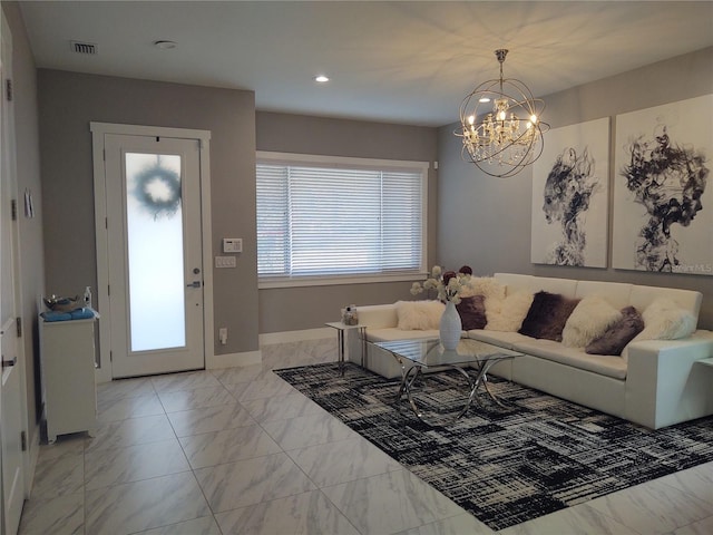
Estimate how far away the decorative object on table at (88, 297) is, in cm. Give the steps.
Edges: (88, 286), (88, 307)
Physical size ≈ 16.4 cm
Apparent size = 307 - 286 = 21 px
Focal length ≈ 530 px
Depth = focal length × physical size / apparent size = 530 × 16.4 / 21 = 413.9 cm
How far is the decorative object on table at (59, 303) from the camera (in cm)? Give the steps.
Edges: (43, 303), (80, 303)
Physical size ≈ 25.7 cm
Apparent size = 80 - 43 = 37 px
Depth = focal length × physical size / apparent size = 530 × 25.7 / 37 = 368.1 cm
